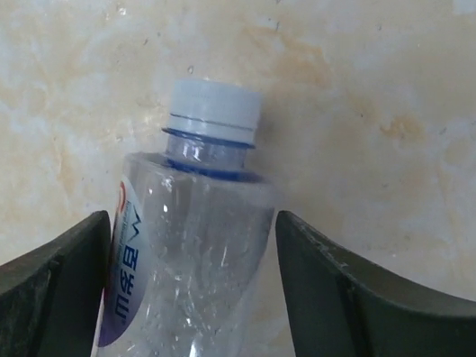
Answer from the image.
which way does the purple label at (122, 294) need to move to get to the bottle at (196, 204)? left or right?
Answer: right
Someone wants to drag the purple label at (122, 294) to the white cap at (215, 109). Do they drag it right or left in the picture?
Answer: right
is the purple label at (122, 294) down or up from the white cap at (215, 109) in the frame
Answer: down
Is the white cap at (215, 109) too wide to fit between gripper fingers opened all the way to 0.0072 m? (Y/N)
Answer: Y
